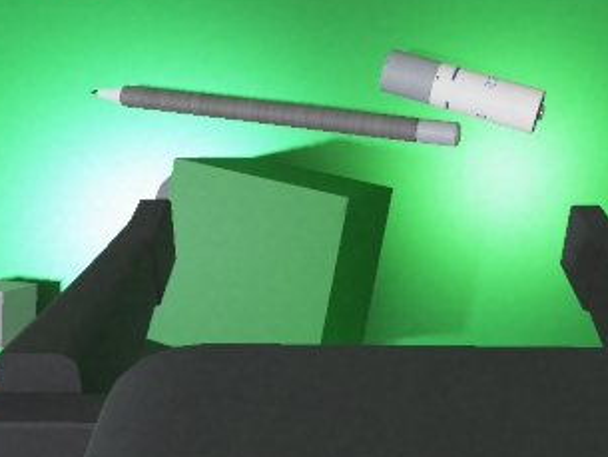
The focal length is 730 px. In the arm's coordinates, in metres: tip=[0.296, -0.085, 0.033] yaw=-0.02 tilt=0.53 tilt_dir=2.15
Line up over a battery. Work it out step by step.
Battery: pixel (463, 90)
Going straight down, the gripper lands at: (437, 203)
Error right in the image ≈ 0.009 m
Error up in the image ≈ 0.035 m
Image right, in the arm's axes = (cos(yaw), sin(yaw)) = (cos(-0.02), sin(-0.02)) = (1.000, -0.020)
Image up, in the arm's axes = (-sin(yaw), cos(yaw)) = (0.020, 1.000)
Move = error right · image right + error up · image up = 0.009 · (1.000, -0.020) + 0.035 · (0.020, 1.000) = (0.010, 0.035) m
Goal = tip + move = (0.296, -0.085) + (0.010, 0.035) = (0.306, -0.050) m
Length of the move = √(0.010² + 0.035²) = 0.036 m
Lined up already (within 0.02 m)? 0.036 ≥ 0.02, so no
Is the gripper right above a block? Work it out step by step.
Block: pixel (270, 254)
Going straight down, the gripper lands at: (437, 203)
Error right in the image ≈ -0.037 m
Error up in the image ≈ -0.012 m
Image right, in the arm's axes = (cos(yaw), sin(yaw)) = (cos(-0.02), sin(-0.02)) = (1.000, -0.020)
Image up, in the arm's axes = (-sin(yaw), cos(yaw)) = (0.020, 1.000)
Move = error right · image right + error up · image up = -0.037 · (1.000, -0.020) + (-0.012) · (0.020, 1.000) = (-0.037, -0.011) m
Goal = tip + move = (0.296, -0.085) + (-0.037, -0.011) = (0.259, -0.096) m
Length of the move = √((-0.037)² + (-0.011)²) = 0.039 m
Lined up (within 0.02 m)? 0.039 ≥ 0.02, so no
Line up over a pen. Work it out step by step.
Pen: pixel (288, 114)
Going straight down, the gripper lands at: (437, 203)
Error right in the image ≈ -0.050 m
Error up in the image ≈ 0.028 m
Image right, in the arm's axes = (cos(yaw), sin(yaw)) = (cos(-0.02), sin(-0.02)) = (1.000, -0.020)
Image up, in the arm's axes = (-sin(yaw), cos(yaw)) = (0.020, 1.000)
Move = error right · image right + error up · image up = -0.050 · (1.000, -0.020) + 0.028 · (0.020, 1.000) = (-0.049, 0.029) m
Goal = tip + move = (0.296, -0.085) + (-0.049, 0.029) = (0.247, -0.056) m
Length of the move = √((-0.049)² + 0.029²) = 0.057 m
Lined up already (within 0.02 m)? 0.057 ≥ 0.02, so no
